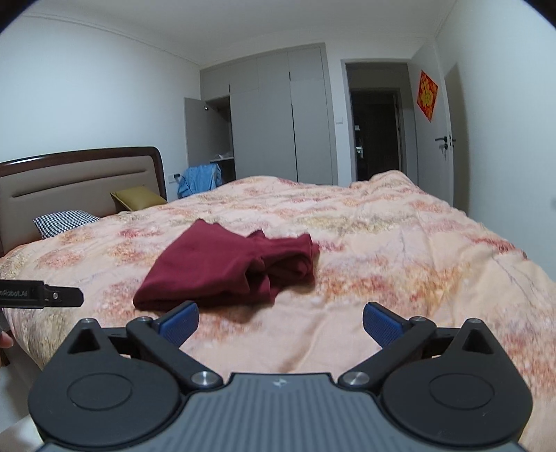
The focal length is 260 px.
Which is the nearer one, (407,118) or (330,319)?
(330,319)

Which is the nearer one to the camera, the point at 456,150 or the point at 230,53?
the point at 456,150

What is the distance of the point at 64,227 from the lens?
1.050 metres

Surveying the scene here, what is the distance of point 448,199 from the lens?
1973 millimetres

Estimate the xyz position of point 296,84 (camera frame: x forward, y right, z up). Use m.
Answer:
(2.756, 0.202, 1.914)

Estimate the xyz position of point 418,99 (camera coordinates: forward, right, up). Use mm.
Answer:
(2266, 1542, 1564)

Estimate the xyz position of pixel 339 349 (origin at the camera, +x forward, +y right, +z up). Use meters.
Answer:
(0.234, 0.059, -0.108)

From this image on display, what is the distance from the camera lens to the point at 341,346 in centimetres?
23.8

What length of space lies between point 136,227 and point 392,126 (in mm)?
4422

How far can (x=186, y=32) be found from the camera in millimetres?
2260

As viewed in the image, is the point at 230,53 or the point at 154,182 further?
the point at 230,53

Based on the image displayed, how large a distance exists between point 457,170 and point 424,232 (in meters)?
2.507

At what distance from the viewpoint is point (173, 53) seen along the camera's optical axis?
244.4 cm

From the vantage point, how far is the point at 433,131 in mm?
2057

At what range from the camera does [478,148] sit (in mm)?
1768

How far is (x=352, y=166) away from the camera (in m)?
2.915

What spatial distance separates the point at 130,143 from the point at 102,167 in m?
0.644

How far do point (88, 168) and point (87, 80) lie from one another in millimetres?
931

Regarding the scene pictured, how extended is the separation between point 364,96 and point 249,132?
231.5 cm

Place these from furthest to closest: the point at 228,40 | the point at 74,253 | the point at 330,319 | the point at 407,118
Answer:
the point at 407,118
the point at 228,40
the point at 74,253
the point at 330,319

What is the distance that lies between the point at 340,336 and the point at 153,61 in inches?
130.19

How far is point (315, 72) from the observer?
8.695 feet

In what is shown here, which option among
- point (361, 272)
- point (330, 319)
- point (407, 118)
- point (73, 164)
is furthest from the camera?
point (407, 118)
